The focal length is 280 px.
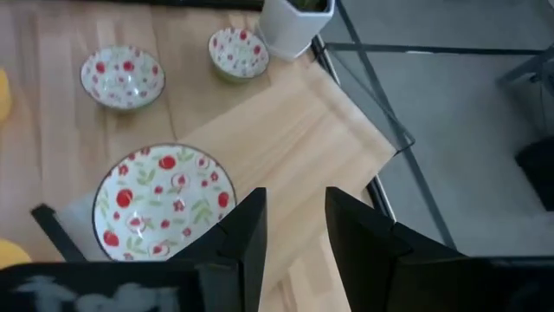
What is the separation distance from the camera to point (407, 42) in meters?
2.384

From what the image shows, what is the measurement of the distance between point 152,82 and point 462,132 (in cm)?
233.9

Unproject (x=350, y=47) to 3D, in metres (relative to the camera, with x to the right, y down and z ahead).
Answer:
(0.562, -0.815, 2.120)

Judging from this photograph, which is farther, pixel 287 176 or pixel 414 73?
pixel 414 73

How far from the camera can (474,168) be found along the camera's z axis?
2.029 m

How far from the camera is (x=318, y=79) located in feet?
1.476

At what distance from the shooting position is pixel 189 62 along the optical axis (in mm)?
551

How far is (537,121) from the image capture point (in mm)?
2528

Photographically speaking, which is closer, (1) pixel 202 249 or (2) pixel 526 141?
(1) pixel 202 249

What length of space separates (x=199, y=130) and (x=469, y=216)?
6.771 ft

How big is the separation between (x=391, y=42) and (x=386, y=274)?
2616mm

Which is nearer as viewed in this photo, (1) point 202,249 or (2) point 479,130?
(1) point 202,249

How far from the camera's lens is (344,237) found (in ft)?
0.277

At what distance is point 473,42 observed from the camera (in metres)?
2.748

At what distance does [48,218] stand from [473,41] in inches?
138.45

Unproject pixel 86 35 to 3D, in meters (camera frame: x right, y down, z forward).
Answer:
(-0.340, -0.214, 0.502)

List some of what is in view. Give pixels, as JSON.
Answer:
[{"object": "bowl", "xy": [164, 204]}]

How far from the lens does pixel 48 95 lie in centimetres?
44.2
